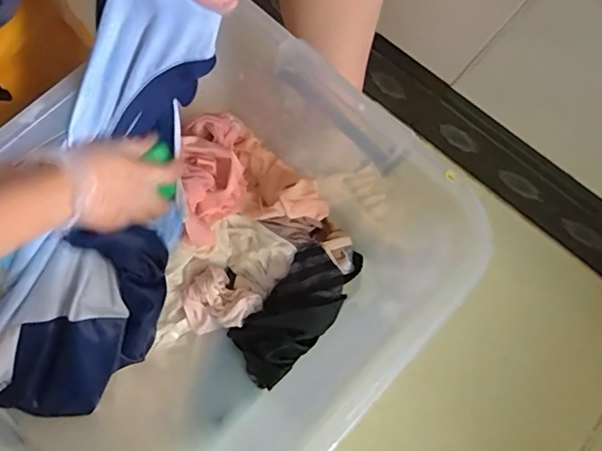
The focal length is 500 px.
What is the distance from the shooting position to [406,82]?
686mm

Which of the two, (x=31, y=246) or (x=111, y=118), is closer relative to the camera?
(x=111, y=118)

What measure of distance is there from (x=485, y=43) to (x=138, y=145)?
0.39 metres

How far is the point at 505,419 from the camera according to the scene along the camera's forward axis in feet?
2.29

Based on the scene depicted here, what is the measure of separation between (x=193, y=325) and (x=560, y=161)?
0.46m

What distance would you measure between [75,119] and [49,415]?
0.34m

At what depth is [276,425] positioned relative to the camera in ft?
1.88

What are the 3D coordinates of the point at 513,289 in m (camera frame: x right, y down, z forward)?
(0.282, 0.083, 0.747)

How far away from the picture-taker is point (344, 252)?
1.989 ft

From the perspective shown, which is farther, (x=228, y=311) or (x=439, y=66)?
(x=439, y=66)

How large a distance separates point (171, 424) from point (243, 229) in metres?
0.23

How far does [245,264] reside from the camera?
591 mm

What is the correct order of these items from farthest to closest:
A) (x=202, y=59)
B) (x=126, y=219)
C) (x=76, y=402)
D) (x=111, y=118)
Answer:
(x=76, y=402)
(x=126, y=219)
(x=111, y=118)
(x=202, y=59)

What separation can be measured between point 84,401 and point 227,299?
18.9 cm

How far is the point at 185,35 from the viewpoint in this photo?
13.68 inches

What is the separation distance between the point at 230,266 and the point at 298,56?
0.26 m

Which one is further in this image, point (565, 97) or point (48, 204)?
point (565, 97)

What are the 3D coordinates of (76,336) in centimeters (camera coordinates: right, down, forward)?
(-23.5, 11.6, 50.6)

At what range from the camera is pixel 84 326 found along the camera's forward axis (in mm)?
503

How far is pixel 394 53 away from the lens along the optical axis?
654 mm

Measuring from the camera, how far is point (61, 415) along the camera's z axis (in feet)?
1.76

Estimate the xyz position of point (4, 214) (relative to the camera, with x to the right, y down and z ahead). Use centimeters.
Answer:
(-21.2, -0.8, 33.3)

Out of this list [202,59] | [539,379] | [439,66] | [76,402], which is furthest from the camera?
[539,379]
